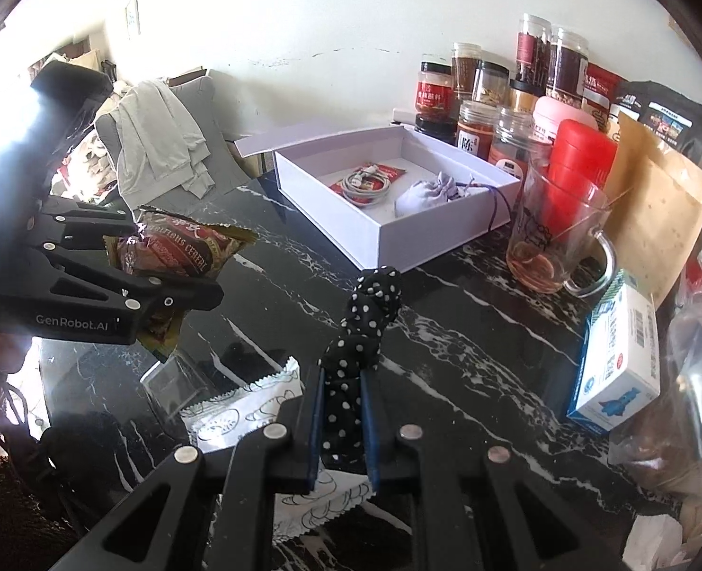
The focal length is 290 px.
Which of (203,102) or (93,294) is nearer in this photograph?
(93,294)

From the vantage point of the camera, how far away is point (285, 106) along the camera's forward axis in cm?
77.3

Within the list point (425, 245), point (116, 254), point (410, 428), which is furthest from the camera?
point (425, 245)

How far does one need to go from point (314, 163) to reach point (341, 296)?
9.35 inches

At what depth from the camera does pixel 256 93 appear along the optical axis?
801 millimetres

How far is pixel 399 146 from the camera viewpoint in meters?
0.448

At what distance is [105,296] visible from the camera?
0.088 m

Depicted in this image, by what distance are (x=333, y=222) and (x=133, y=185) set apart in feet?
2.637

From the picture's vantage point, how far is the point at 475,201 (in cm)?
26.5

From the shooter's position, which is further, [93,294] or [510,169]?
[510,169]

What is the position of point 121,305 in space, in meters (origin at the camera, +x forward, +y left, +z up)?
(0.090, 0.092, -0.007)

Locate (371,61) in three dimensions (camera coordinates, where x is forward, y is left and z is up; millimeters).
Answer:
(534, -53, 527)

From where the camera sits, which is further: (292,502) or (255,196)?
(255,196)

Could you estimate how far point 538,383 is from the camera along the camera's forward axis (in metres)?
0.183

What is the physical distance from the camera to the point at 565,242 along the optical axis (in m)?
0.197

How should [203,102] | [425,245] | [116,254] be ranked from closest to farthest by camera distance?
[116,254] → [425,245] → [203,102]

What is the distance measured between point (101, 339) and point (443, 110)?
60.2 centimetres

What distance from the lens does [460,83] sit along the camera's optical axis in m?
0.416

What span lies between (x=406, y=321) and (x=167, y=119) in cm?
98.4

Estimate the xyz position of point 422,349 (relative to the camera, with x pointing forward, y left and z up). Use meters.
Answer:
(0.210, -0.053, -0.047)

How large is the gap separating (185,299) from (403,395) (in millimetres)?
149

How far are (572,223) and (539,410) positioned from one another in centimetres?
14.9

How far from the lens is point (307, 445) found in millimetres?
71
